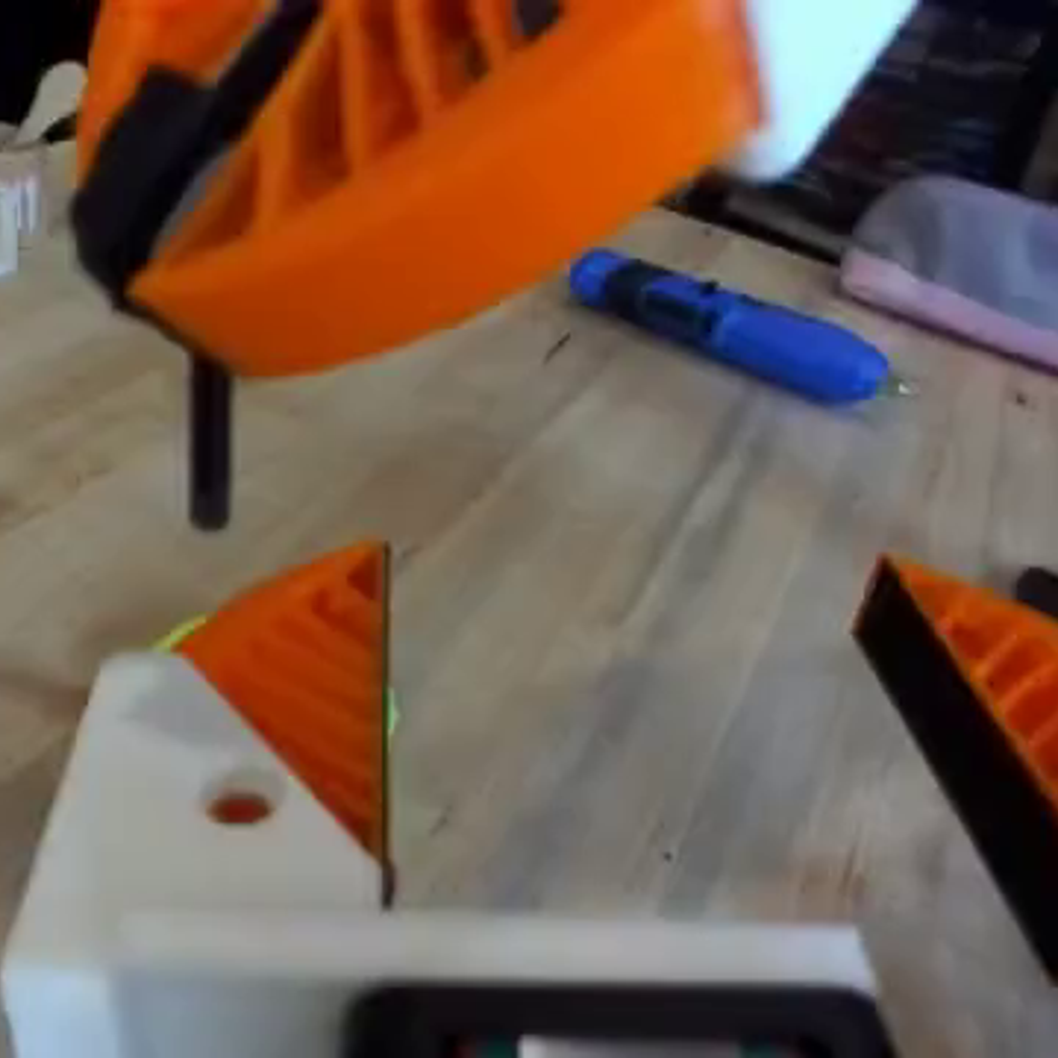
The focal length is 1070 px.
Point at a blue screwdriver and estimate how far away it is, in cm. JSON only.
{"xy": [733, 318], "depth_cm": 68.0}
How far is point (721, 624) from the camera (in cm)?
47.8
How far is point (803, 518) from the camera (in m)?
0.564
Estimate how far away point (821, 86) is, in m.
0.100
